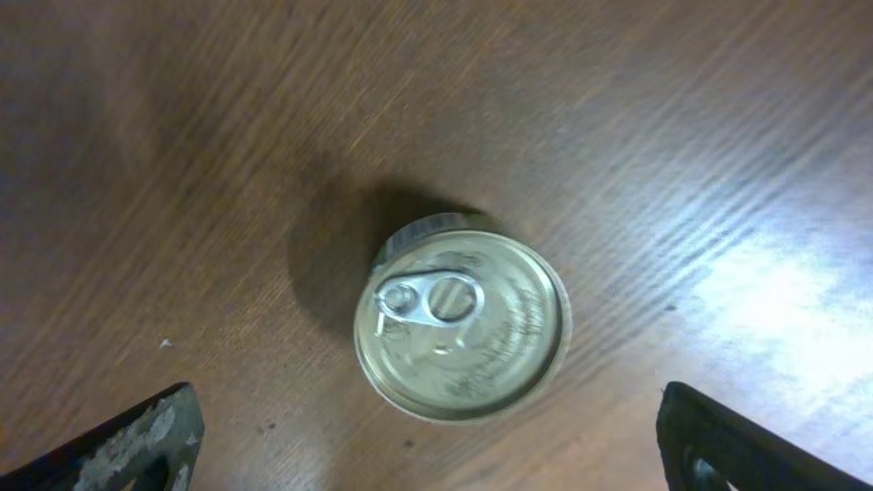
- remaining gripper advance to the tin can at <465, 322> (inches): 2
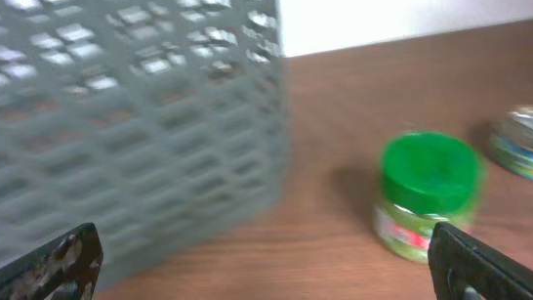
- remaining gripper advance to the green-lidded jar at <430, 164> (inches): 5
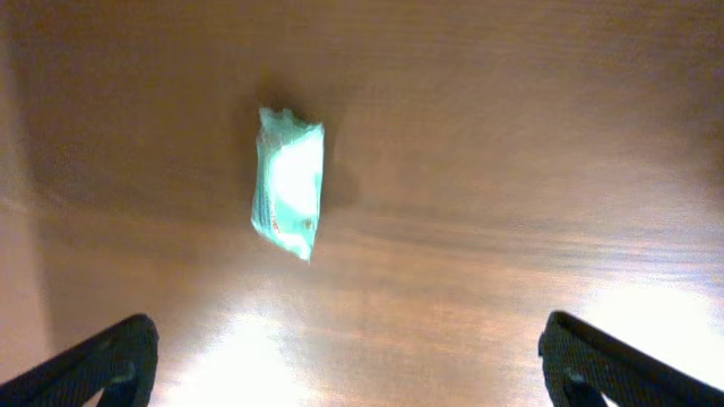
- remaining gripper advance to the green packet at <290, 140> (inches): 8
